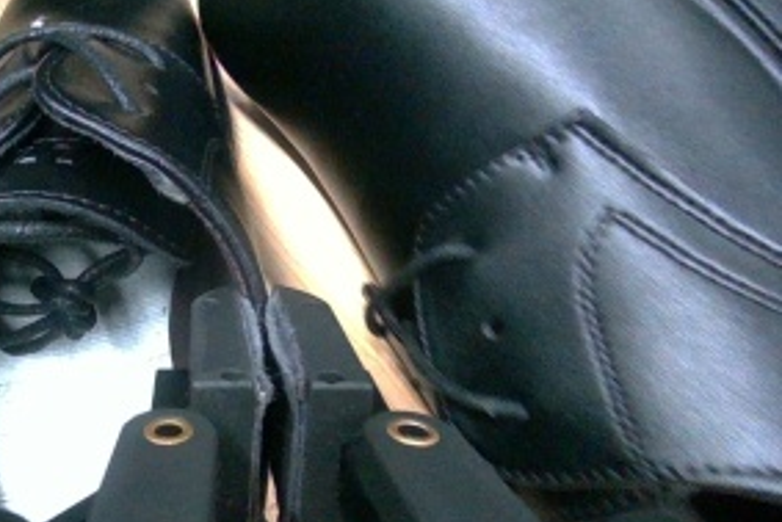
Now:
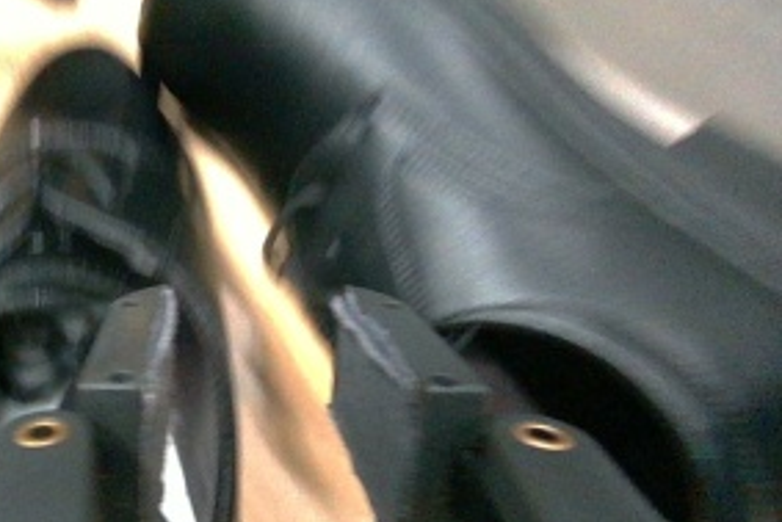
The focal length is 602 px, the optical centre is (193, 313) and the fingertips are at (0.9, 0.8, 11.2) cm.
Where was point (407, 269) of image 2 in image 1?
[614, 386]
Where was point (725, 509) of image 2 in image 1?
out of view
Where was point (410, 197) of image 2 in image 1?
[622, 279]
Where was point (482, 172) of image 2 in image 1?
[734, 262]
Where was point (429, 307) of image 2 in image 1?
[654, 450]
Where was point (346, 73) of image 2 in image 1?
[521, 79]
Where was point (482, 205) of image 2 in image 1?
[735, 314]
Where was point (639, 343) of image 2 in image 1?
out of view
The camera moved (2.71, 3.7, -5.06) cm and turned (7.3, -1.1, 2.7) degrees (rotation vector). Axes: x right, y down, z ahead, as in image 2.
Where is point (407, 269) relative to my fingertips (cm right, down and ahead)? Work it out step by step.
Same point in image 1: (614, 386)
Lens distortion: small
Without the rotation = (614, 386) rotated by (-7.3, 1.1, -2.7) degrees = (646, 446)
Disparity in x = 646 - 407 = 239 px
Pixels from centre = 646 - 193 = 453 px
Depth = (focal length × move right - pixels from centre × move ahead) / disparity = (602 × 2.71 - 453 × (-5.06)) / 239 = (1631.42 - (-2292.18)) / 239 = 3923.6 / 239 = 16.4 cm
Right of the camera = (x - centre x) × depth / focal length = (407 - 193) × 16.4 / 602 = 5.8 cm
Down from the camera = (y - centre y) × depth / focal length = (269 - 313) × 16.4 / 602 = -1.2 cm
From the fingertips = (right, down, depth) - fingertips = (5.8, -1.2, 16.4) - (0.9, 0.8, 11.2) = (4.9, -2.0, 5.2) cm
Between the fingers? no
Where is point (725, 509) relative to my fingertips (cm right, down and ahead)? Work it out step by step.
Same point in image 1: out of view, so can't triangulate
Depth by eye ≈ 12.7 cm
Right of the camera = (x - centre x) × depth / focal length = (725 - 193) × 12.7 / 602 = 11.2 cm
Down from the camera = (y - centre y) × depth / focal length = (509 - 313) × 12.7 / 602 = 4.1 cm
From the fingertips = (right, down, depth) - fingertips = (11.2, 4.1, 12.7) - (0.9, 0.8, 11.2) = (10.3, 3.3, 1.5) cm
Between the fingers? no
